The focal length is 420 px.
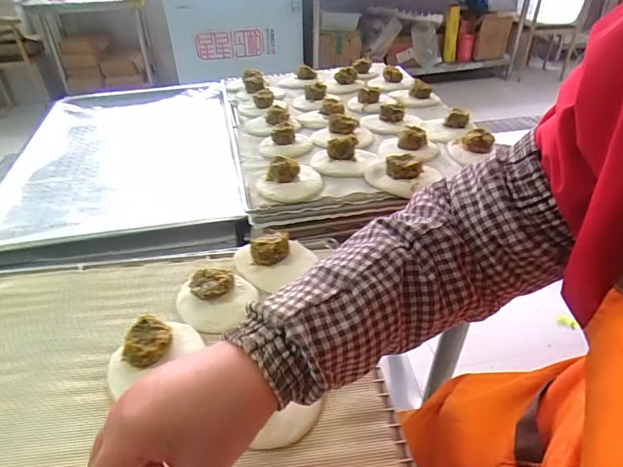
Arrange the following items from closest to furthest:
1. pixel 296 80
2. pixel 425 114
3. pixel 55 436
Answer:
pixel 55 436, pixel 425 114, pixel 296 80

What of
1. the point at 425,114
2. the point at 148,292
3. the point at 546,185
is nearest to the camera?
the point at 546,185

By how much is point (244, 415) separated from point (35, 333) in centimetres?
29.8

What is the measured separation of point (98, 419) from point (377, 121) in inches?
24.29

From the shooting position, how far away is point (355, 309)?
0.26 m

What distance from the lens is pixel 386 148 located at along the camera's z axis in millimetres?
669

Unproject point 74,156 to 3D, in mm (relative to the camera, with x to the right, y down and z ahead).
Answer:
(-432, -140, 755)

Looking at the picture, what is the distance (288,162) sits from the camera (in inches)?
21.99

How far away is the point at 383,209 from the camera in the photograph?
0.56 meters

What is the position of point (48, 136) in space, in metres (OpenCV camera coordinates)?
(-0.530, -0.196, 0.833)

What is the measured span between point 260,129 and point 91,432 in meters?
0.54

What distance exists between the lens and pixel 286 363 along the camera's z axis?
237mm

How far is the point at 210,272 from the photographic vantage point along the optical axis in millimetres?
443

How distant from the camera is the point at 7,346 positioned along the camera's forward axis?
39.3cm

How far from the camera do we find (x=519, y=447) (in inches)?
15.44

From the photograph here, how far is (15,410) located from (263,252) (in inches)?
10.31

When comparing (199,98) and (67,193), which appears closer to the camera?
(67,193)

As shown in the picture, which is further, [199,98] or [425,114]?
[199,98]

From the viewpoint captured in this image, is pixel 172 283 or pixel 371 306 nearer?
pixel 371 306

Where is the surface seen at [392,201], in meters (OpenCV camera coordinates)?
(0.107, -0.043, 0.559)

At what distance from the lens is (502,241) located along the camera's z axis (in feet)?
0.94

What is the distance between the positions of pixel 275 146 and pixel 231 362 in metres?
0.48

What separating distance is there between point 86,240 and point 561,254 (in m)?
0.52
